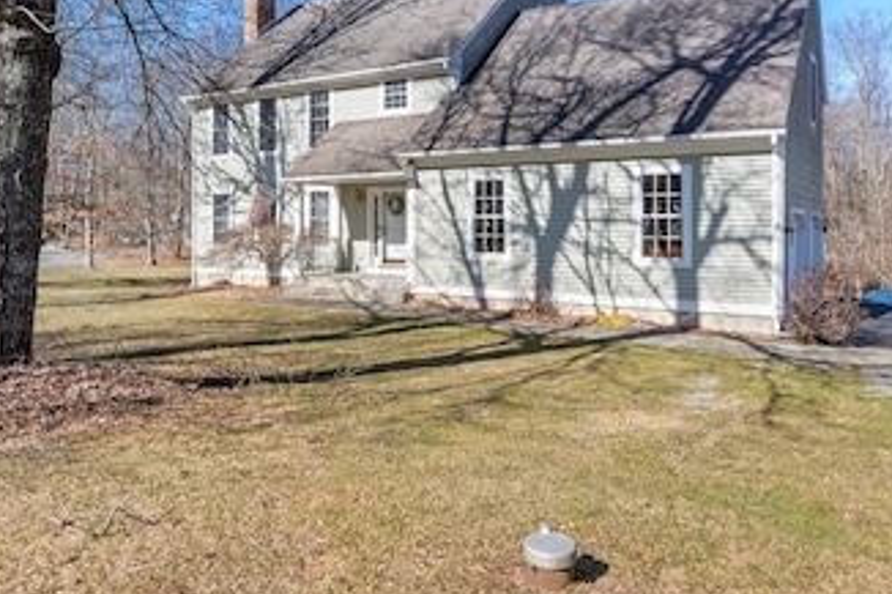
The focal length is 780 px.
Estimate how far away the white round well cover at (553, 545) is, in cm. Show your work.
Edges: (521, 548), (578, 548)
Actual span ~ 23.5 cm
Span in pixels = 578 - 521 = 57 px
Depth = focal length * actual span / span in pixels = 780 * 23.5 / 57 = 321.6 cm
